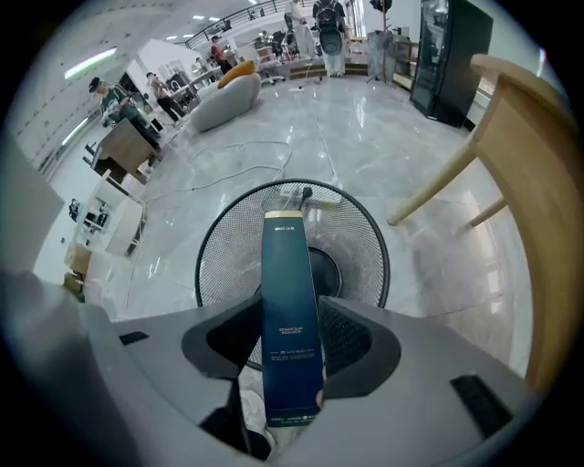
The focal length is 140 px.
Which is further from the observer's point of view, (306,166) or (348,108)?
(348,108)

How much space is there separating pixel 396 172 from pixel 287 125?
2.418 ft

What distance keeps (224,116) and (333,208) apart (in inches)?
57.85

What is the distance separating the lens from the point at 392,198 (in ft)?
1.399

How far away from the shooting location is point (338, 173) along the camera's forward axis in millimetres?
522

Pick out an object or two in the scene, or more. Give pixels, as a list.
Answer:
- dark blue box (290, 300)
- black wire trash bin (219, 245)

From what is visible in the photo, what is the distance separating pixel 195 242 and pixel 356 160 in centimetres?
78.7

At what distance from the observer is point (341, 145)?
0.599 metres

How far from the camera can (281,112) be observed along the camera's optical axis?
93.5 centimetres

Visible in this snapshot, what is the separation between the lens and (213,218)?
1.842ft

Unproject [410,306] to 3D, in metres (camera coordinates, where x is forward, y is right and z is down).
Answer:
(0.281, 0.322, 0.207)

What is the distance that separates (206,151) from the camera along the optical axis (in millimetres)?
907

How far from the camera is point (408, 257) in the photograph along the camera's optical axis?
33.6 cm

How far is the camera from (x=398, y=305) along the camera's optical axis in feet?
0.958

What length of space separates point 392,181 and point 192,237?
87.7cm

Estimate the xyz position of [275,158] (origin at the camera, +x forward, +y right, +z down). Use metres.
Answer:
(0.648, -0.088, -0.366)

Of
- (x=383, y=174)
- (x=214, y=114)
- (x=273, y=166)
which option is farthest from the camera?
(x=214, y=114)

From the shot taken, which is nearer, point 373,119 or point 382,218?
point 382,218
